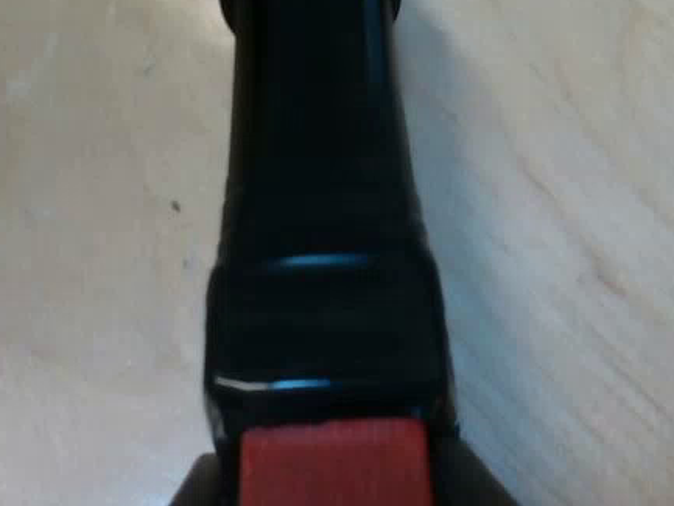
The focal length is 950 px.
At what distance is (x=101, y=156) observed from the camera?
0.521 ft

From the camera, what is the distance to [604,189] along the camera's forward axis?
163 millimetres

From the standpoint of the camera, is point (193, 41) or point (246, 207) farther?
point (193, 41)

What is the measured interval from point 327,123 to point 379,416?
0.04 m

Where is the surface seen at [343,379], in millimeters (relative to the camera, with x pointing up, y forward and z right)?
(-13, 96, 1)

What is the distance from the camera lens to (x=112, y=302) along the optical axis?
15.0 centimetres

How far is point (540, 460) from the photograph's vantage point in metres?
0.14

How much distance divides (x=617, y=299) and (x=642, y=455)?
2.5 centimetres

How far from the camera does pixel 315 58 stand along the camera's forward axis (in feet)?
0.39

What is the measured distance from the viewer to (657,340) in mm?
153

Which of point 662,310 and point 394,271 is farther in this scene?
point 662,310

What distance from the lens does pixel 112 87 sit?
0.16 meters

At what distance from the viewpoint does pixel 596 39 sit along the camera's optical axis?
17.4 centimetres

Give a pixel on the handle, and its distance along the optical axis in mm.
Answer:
(319, 190), 108 mm

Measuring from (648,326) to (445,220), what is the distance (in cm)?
3.7

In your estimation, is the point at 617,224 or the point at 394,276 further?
the point at 617,224

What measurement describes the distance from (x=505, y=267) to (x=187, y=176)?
0.179 feet

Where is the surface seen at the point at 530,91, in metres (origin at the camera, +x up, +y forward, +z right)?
(0.028, 0.169, 0.034)
